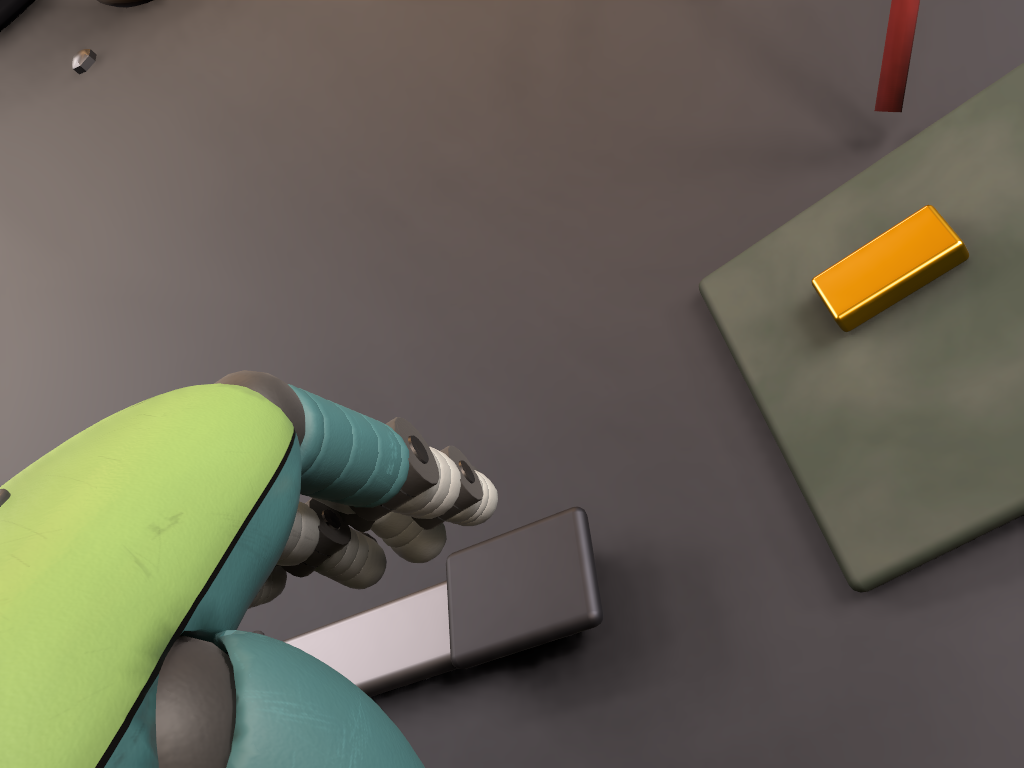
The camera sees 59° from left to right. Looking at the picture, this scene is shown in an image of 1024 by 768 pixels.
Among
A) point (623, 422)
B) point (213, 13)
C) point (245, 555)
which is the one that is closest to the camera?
point (245, 555)

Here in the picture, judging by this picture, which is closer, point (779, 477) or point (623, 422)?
point (779, 477)

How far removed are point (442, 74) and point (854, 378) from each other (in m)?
0.36

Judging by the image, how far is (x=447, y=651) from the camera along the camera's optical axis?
33.1 centimetres

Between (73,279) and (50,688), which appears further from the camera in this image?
(73,279)

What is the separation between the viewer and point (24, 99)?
1.02 meters

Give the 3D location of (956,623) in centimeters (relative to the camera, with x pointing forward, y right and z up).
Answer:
(25.6, 12.5, -6.7)

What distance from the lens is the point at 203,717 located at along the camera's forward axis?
0.293ft

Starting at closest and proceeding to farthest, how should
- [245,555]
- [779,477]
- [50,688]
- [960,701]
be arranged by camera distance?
[50,688] → [245,555] → [960,701] → [779,477]

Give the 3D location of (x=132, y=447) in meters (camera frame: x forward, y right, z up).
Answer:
(0.110, -0.046, -0.008)

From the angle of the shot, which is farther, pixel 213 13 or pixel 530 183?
pixel 213 13

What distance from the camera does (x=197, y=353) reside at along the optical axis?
549 mm

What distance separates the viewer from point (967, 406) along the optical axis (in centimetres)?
27.1

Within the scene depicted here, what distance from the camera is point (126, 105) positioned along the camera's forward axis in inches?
32.80

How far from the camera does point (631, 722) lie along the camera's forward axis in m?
0.29

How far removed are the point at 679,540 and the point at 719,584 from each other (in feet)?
0.07

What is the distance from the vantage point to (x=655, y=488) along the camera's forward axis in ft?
1.08

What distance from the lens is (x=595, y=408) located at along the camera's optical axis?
36.4cm

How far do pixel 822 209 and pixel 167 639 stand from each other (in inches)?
11.79

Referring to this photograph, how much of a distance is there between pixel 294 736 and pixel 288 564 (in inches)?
4.73

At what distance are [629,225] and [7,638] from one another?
352 millimetres

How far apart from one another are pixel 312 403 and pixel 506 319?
0.27m

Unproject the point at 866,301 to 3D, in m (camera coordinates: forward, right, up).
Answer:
(0.296, 0.115, 0.027)
